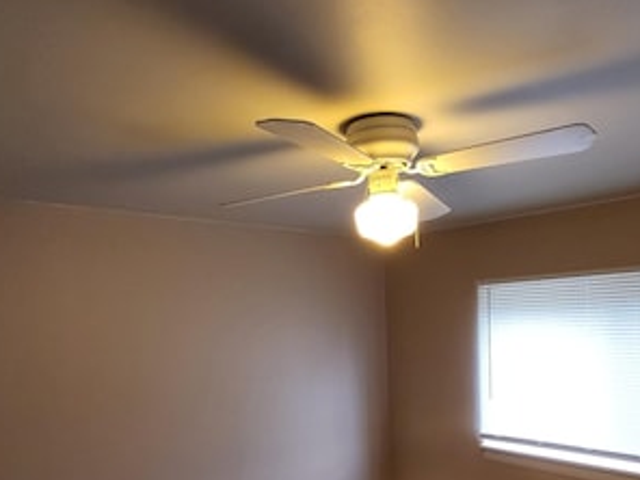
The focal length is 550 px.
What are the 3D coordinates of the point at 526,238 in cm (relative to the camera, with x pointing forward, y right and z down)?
(286, 109, 2)

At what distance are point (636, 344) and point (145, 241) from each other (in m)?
2.32

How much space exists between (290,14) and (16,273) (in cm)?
178

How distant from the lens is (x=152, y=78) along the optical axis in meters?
1.30

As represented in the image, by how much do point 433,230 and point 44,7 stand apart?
2.55 metres

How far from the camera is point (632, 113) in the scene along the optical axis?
1.53 metres

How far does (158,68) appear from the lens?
125 centimetres

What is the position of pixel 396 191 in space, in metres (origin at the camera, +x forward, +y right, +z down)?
(1.50, 0.21, -0.12)

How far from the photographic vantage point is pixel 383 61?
1230 millimetres

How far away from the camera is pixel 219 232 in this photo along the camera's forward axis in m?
2.88

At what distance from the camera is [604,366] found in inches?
99.2

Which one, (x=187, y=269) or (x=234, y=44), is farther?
(x=187, y=269)

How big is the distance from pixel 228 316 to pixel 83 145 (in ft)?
4.36

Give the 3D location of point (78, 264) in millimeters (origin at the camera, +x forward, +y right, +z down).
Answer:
(2446, -1027, 132)

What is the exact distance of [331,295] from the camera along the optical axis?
3283 mm

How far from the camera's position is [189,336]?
2700 millimetres

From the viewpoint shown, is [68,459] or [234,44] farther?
[68,459]

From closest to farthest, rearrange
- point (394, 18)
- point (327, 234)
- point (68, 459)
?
1. point (394, 18)
2. point (68, 459)
3. point (327, 234)

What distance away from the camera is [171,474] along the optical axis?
2.54 m

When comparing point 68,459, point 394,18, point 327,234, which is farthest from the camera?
point 327,234

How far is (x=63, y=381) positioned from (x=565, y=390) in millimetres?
2359

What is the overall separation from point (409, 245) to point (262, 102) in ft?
7.22

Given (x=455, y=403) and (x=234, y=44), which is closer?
(x=234, y=44)
